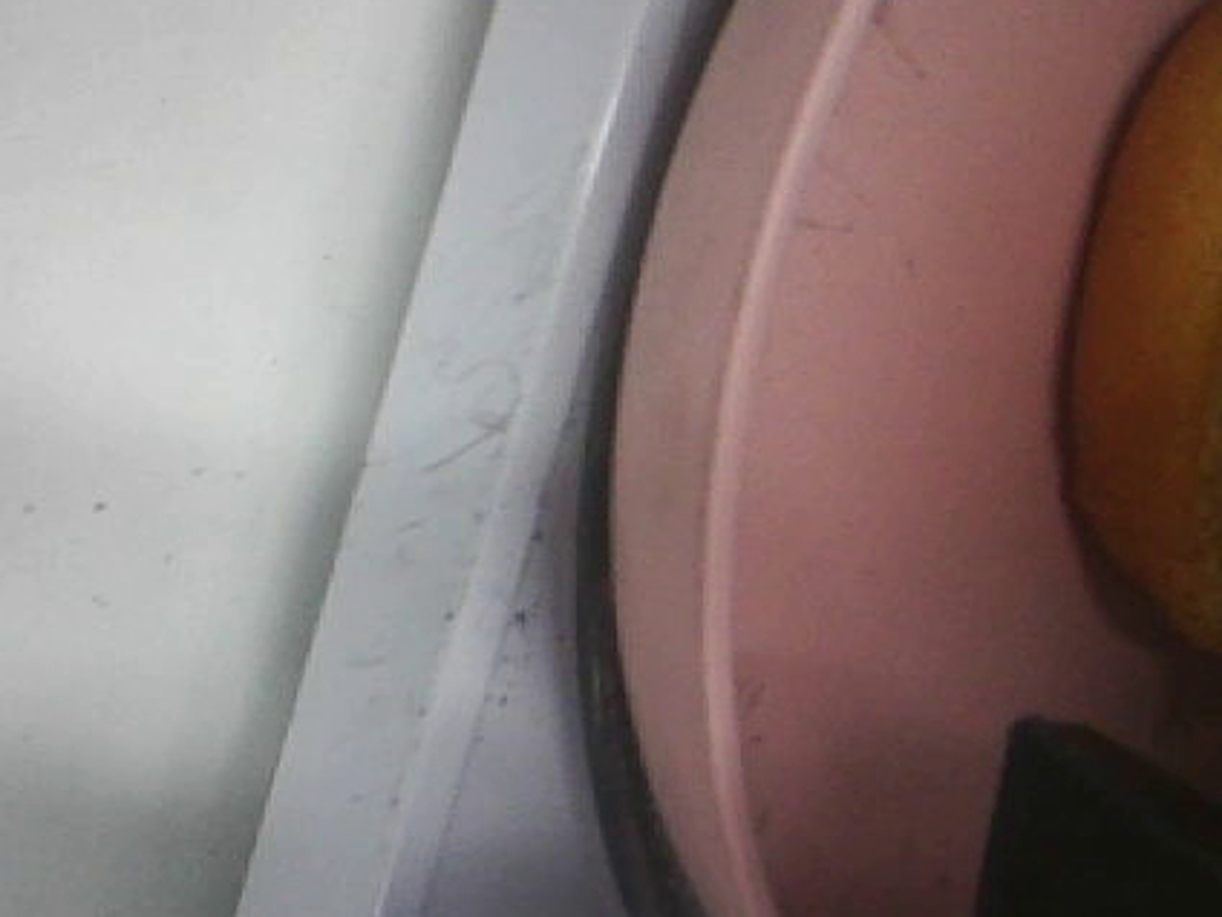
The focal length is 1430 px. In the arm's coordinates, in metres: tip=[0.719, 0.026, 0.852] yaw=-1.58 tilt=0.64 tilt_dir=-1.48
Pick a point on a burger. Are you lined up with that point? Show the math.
Burger: at (1209, 373)
Going straight down, the gripper lands at: (54, 539)
Error right in the image ≈ 0.128 m
Error up in the image ≈ 0.021 m
Image right, in the arm's axes = (cos(yaw), sin(yaw)) = (cos(-1.58), sin(-1.58)) = (-0.009, -1.000)
Image up, in the arm's axes = (-sin(yaw), cos(yaw)) = (1.000, -0.009)
Move = error right × image right + error up × image up = 0.128 × (-0.009, -1.000) + 0.021 × (1.000, -0.009) = (0.020, -0.128) m
Goal = tip + move = (0.719, 0.026) + (0.020, -0.128) = (0.739, -0.102) m
Length of the move = √(0.020² + (-0.128)²) = 0.130 m
Lined up (within 0.02 m)? 0.130 ≥ 0.02, so no
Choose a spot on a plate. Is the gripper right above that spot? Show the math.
Plate: at (892, 543)
Going straight down, the gripper lands at: (54, 539)
Error right in the image ≈ 0.097 m
Error up in the image ≈ -0.004 m
Image right, in the arm's axes = (cos(yaw), sin(yaw)) = (cos(-1.58), sin(-1.58)) = (-0.009, -1.000)
Image up, in the arm's axes = (-sin(yaw), cos(yaw)) = (1.000, -0.009)
Move = error right × image right + error up × image up = 0.097 × (-0.009, -1.000) + (-0.004) × (1.000, -0.009) = (-0.005, -0.097) m
Goal = tip + move = (0.719, 0.026) + (-0.005, -0.097) = (0.714, -0.071) m
Length of the move = √((-0.005)² + (-0.097)²) = 0.097 m
Lined up (within 0.02 m)? 0.097 ≥ 0.02, so no
